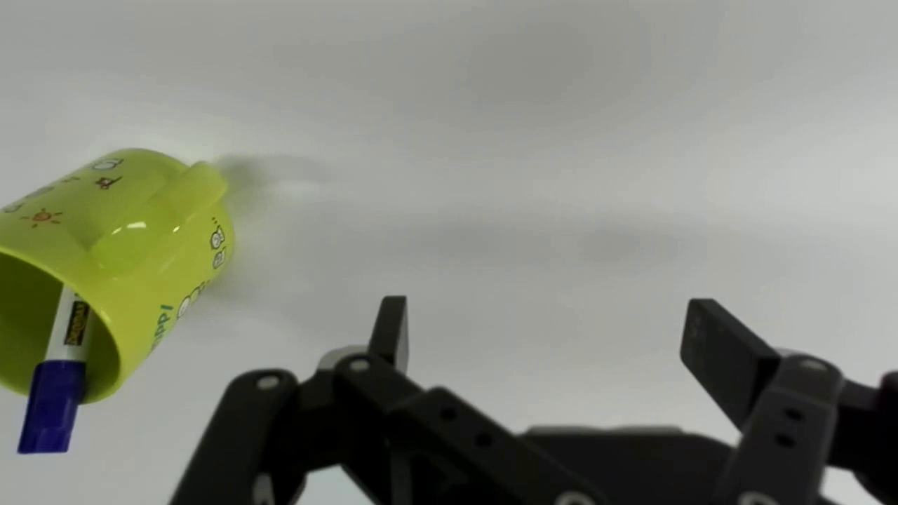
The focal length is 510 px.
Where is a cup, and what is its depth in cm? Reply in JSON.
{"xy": [120, 232], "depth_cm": 19.7}
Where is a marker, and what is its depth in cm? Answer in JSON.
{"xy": [57, 381], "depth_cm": 22.3}
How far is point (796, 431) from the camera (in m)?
0.090
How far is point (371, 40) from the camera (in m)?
0.222
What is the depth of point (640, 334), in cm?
29.3
